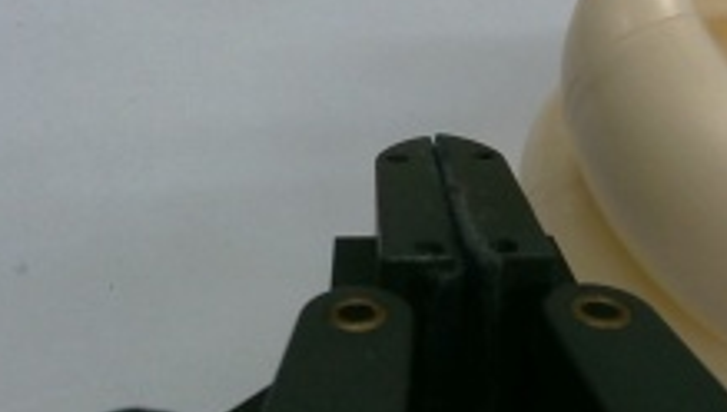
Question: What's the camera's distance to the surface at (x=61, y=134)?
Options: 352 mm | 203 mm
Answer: 203 mm

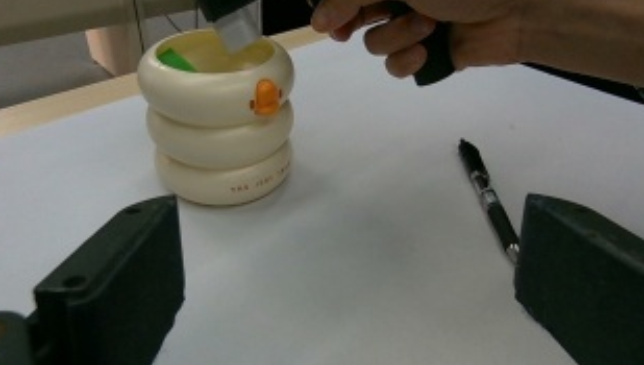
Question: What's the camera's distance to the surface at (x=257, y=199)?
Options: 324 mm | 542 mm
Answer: 324 mm

